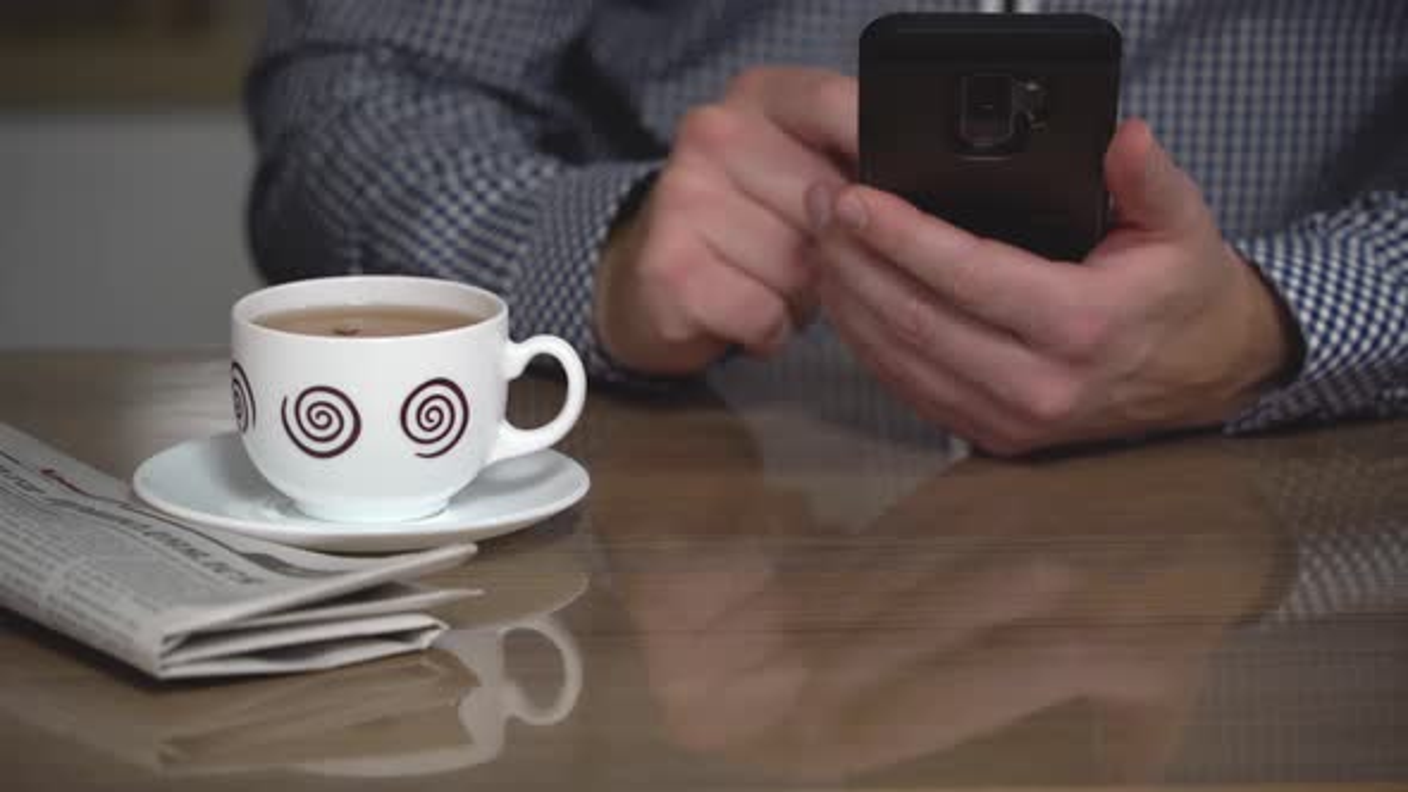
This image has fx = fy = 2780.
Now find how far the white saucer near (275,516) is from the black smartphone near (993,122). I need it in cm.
about 25.2 centimeters
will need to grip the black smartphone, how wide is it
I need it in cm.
about 7.1 centimeters
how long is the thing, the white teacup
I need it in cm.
about 10.2 centimeters
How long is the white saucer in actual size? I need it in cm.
about 13.1 centimeters
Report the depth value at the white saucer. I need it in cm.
about 81.4 centimeters
